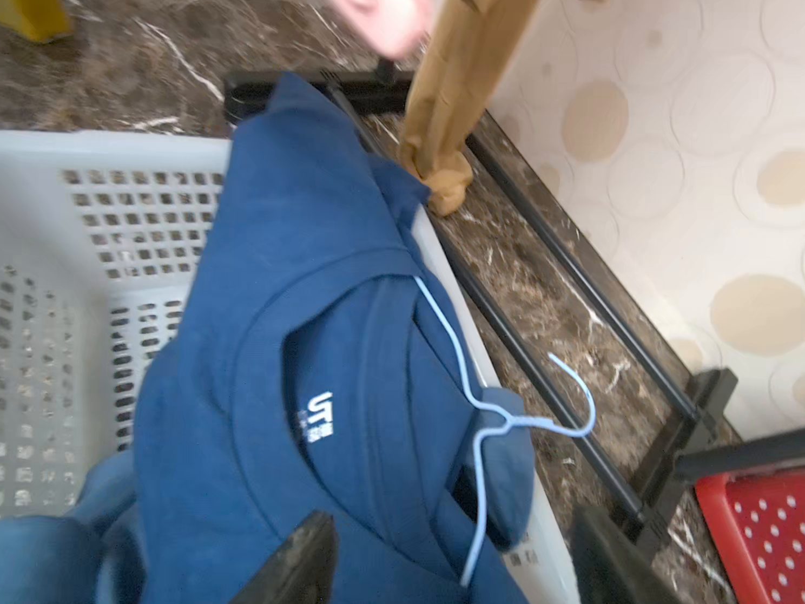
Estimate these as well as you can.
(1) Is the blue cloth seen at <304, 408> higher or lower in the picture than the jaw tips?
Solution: higher
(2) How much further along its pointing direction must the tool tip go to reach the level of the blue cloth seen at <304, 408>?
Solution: 0.082 metres
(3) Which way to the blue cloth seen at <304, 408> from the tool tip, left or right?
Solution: left
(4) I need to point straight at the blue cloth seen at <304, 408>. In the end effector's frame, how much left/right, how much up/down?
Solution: 0.076 metres left, 0.033 metres down
